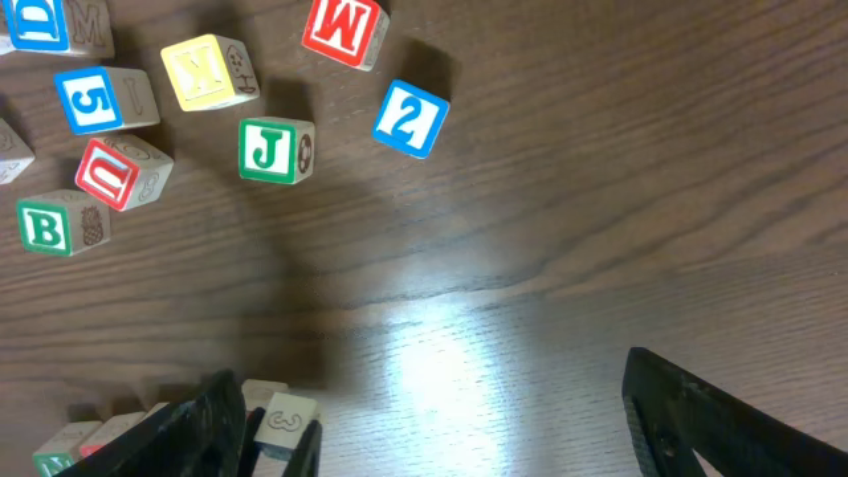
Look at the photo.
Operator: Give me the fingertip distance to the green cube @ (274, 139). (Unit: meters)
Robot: about 0.164 m
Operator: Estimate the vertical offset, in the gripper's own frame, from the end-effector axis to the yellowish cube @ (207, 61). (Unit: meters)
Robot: up: 0.062 m
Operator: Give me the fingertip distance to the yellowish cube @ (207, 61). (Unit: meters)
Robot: about 0.193 m
